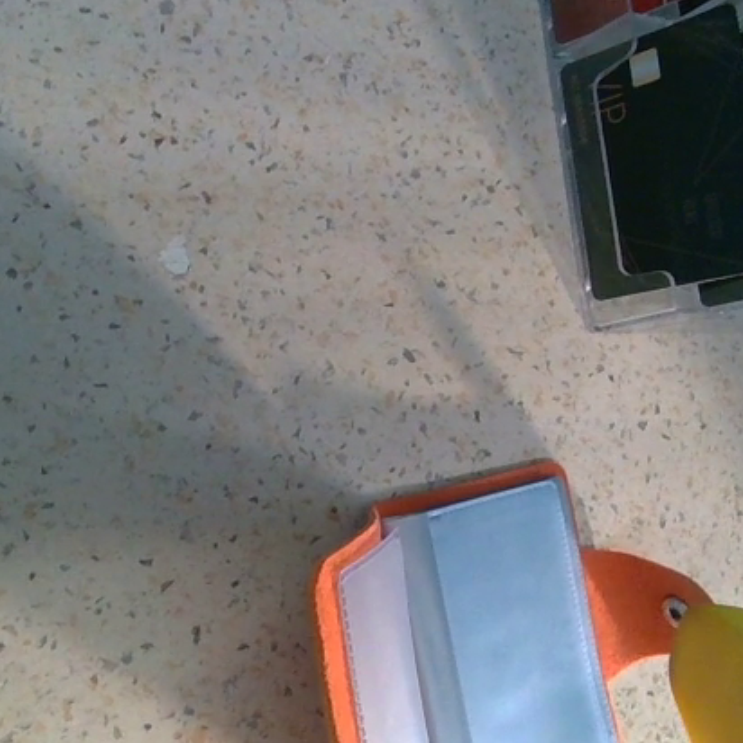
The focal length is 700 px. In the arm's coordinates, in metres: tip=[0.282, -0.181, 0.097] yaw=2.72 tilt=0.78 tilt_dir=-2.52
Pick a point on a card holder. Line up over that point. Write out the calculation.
Card holder: at (486, 657)
Going straight down, the gripper lands at: (164, 582)
Error right in the image ~ 0.087 m
Error up in the image ~ -0.022 m
Image right, in the arm's axes = (cos(yaw), sin(yaw)) = (cos(2.72), sin(2.72)) = (-0.912, 0.409)
Image up, in the arm's axes = (-sin(yaw), cos(yaw)) = (-0.409, -0.912)
Move = error right * image right + error up * image up = 0.087 * (-0.912, 0.409) + (-0.022) * (-0.409, -0.912) = (-0.070, 0.056) m
Target = tip + move = (0.282, -0.181) + (-0.070, 0.056) = (0.212, -0.125) m
Distance to move = sqrt((-0.070)**2 + 0.056**2) = 0.090 m
Lined up already (within 0.02 m)? 0.090 >= 0.02, so no
